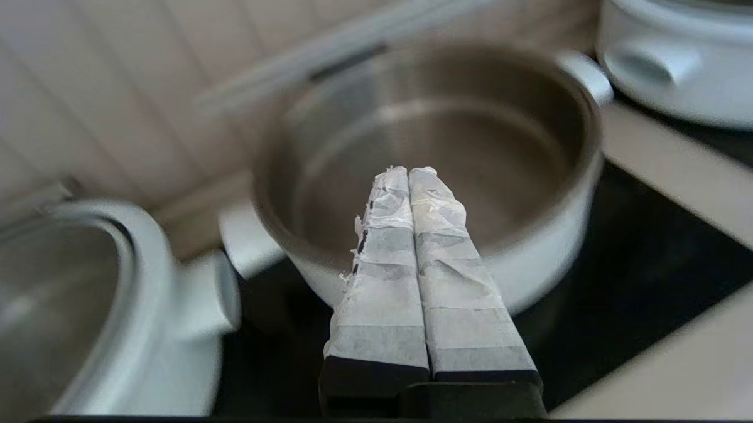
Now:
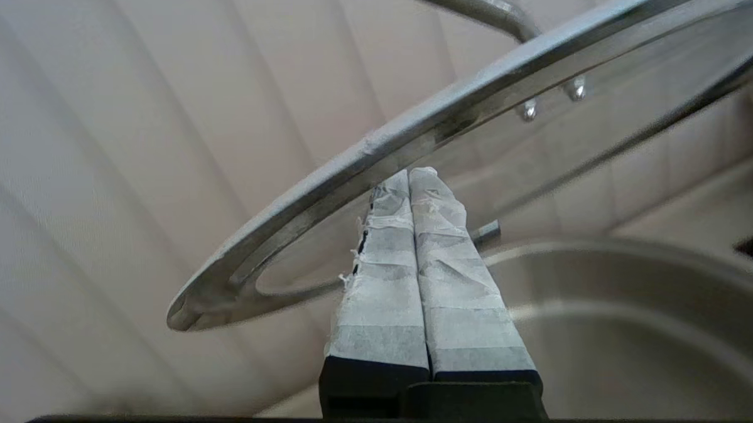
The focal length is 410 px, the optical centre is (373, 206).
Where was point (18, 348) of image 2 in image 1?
out of view
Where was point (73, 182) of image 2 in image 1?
out of view
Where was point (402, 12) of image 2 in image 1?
out of view
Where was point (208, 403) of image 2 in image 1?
[144, 188]
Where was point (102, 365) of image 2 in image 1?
[43, 146]
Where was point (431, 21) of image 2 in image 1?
out of view
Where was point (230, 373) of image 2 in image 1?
[161, 161]
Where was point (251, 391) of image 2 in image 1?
[181, 179]
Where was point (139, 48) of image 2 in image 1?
out of view
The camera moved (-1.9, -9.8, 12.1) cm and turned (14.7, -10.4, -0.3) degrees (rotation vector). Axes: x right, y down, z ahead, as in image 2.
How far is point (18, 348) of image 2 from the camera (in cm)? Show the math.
Match in image 1: out of view, so can't triangulate
Estimated depth ~ 35.7 cm
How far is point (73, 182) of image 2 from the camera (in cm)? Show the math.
Match in image 1: out of view, so can't triangulate
Estimated depth ~ 31.3 cm
